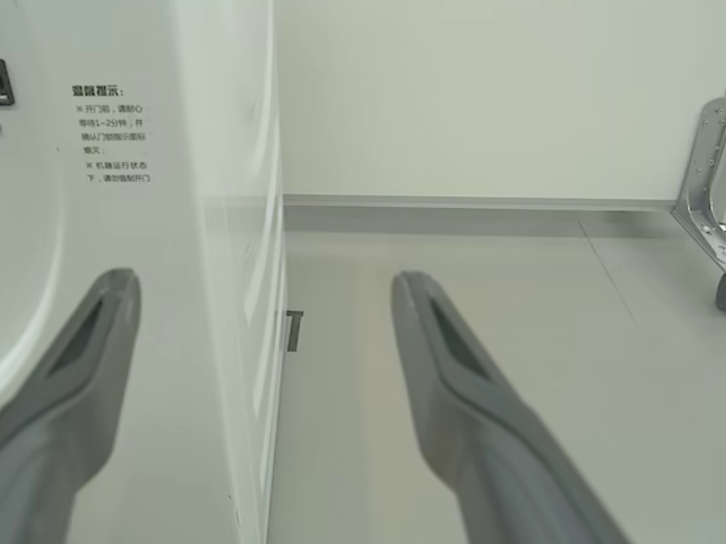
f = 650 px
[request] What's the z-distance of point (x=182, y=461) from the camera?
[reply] 38.0 centimetres.
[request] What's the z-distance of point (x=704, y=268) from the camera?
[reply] 100.9 centimetres.
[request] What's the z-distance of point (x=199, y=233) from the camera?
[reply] 29.0 centimetres.
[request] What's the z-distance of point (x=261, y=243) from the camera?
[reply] 51.7 centimetres.
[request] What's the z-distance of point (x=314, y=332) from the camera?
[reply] 83.6 centimetres.
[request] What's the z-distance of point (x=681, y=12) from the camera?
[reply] 85.4 centimetres.
